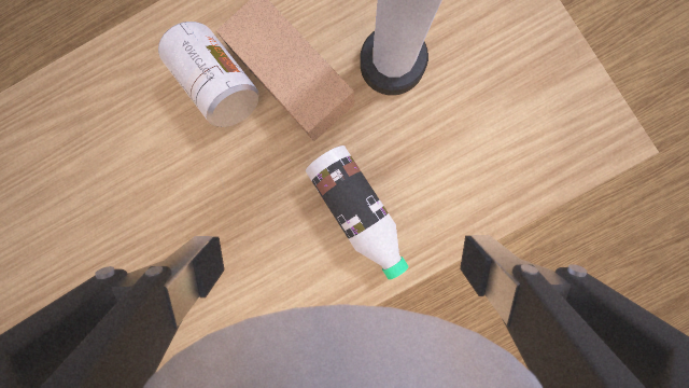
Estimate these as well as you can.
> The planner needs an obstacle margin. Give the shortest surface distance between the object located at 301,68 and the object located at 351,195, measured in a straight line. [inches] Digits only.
1.4
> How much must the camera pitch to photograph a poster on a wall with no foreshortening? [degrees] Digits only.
86
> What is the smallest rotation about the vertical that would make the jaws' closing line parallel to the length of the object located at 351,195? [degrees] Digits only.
57
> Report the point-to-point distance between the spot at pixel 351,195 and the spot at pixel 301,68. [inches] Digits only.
6.7
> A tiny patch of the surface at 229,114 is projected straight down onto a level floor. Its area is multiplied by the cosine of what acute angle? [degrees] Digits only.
90
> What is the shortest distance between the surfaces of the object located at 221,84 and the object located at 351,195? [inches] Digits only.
4.6
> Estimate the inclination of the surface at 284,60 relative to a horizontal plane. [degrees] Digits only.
0
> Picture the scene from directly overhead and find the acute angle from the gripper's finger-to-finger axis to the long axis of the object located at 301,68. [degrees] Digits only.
48
